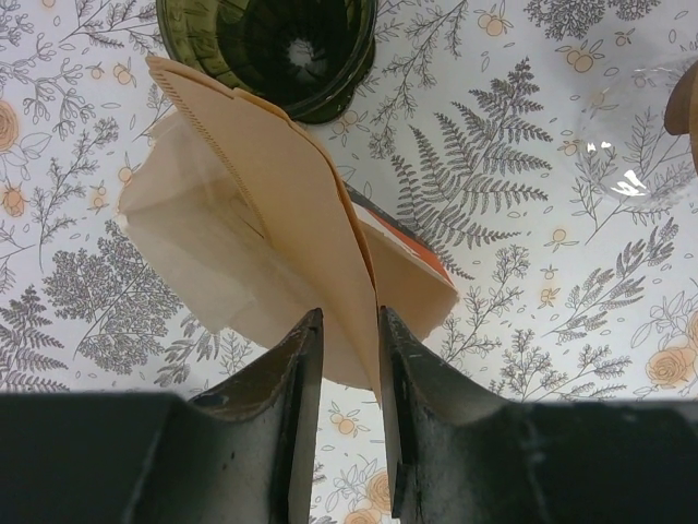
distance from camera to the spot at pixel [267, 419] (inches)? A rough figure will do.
2 in.
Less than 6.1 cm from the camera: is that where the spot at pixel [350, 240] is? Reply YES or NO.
NO.
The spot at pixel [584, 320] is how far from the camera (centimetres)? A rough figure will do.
30 cm.
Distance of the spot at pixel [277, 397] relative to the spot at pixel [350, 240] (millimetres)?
81 mm.
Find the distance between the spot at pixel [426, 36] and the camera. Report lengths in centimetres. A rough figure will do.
27 cm.
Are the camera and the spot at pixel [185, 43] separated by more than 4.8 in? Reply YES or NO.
YES.
